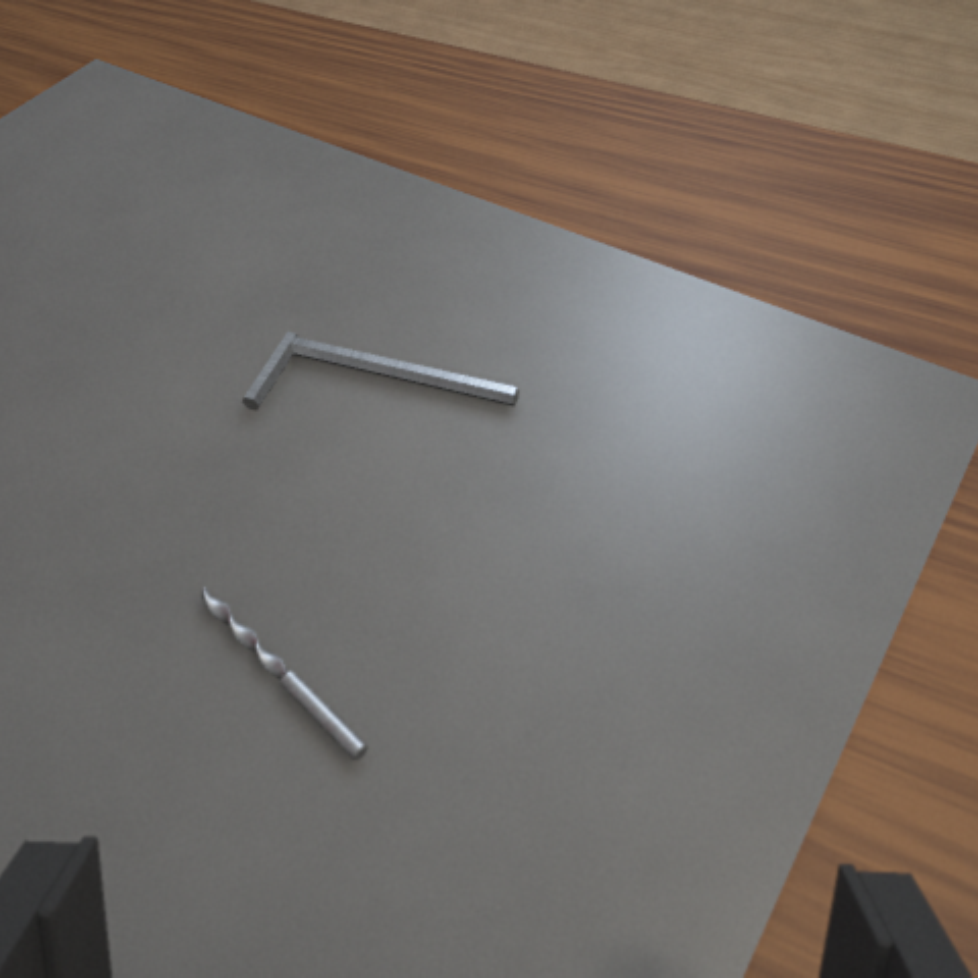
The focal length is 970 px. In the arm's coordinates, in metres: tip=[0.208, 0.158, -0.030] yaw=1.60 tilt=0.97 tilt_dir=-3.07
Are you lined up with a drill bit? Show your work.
Drill bit: pixel (290, 681)
Going straight down, the gripper lands: below the image
Offset right in the image: about -0.043 m
Offset up in the image: about 0.059 m
Image right, in the arm's axes = (cos(yaw), sin(yaw)) = (cos(1.60), sin(1.60)) = (-0.029, 1.000)
Image up, in the arm's axes = (-sin(yaw), cos(yaw)) = (-1.000, -0.029)
Move = offset right * image right + offset up * image up = -0.043 * (-0.029, 1.000) + 0.059 * (-1.000, -0.029) = (-0.058, -0.045) m
Goal = tip + move = (0.208, 0.158) + (-0.058, -0.045) = (0.150, 0.113) m
Distance to move = sqrt((-0.058)^2 + (-0.045)^2) = 0.073 m
Lined up (within 0.02 m)? 0.073 >= 0.02, so no
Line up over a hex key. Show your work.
Hex key: pixel (375, 367)
Going straight down, the gripper lands: below the image
Offset right in the image: about -0.035 m
Offset up in the image: about 0.153 m
Image right, in the arm's axes = (cos(yaw), sin(yaw)) = (cos(1.60), sin(1.60)) = (-0.029, 1.000)
Image up, in the arm's axes = (-sin(yaw), cos(yaw)) = (-1.000, -0.029)
Move = offset right * image right + offset up * image up = -0.035 * (-0.029, 1.000) + 0.153 * (-1.000, -0.029) = (-0.152, -0.039) m
Goal = tip + move = (0.208, 0.158) + (-0.152, -0.039) = (0.056, 0.119) m
Distance to move = sqrt((-0.152)^2 + (-0.039)^2) = 0.157 m
Lined up already (within 0.02 m)? 0.157 >= 0.02, so no
